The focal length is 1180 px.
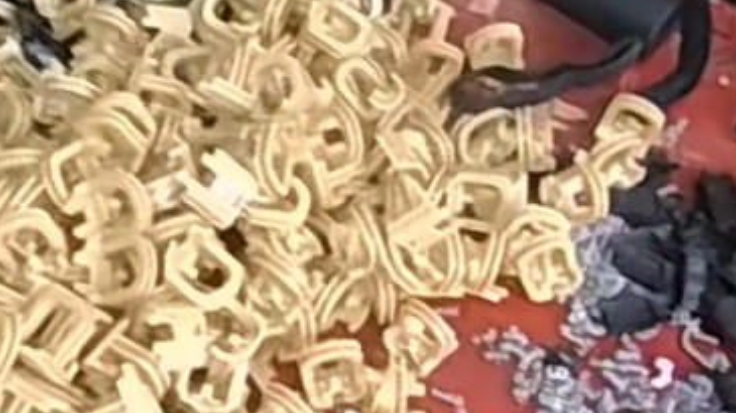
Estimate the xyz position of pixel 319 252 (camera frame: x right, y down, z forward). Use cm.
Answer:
(-1.7, 1.6, 41.1)

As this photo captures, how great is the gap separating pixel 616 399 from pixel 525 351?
35mm

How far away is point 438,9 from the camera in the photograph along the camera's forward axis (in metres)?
0.47

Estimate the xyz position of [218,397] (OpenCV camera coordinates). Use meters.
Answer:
(-0.047, 0.060, 0.373)

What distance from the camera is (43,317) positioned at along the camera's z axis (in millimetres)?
359

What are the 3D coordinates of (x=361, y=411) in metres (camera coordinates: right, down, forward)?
(-0.002, 0.069, 0.401)

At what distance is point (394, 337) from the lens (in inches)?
16.28

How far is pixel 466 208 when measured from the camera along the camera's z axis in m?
0.44

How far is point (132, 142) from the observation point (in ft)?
1.30

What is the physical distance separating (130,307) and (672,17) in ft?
0.87

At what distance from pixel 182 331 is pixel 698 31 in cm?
25.9

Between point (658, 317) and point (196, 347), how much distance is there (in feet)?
0.55

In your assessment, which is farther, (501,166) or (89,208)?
(501,166)

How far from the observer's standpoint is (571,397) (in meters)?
0.41

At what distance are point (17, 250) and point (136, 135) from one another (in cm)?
5.4

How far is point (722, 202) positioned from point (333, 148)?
0.15 metres

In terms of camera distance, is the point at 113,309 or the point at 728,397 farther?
the point at 728,397

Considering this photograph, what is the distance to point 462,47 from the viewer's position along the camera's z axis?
482 millimetres

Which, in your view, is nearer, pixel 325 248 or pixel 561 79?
pixel 325 248

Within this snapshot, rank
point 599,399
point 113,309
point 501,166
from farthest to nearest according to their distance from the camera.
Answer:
point 501,166, point 599,399, point 113,309

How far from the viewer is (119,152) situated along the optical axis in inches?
15.65

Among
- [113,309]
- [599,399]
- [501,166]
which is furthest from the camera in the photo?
[501,166]

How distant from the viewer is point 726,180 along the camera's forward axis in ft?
1.50
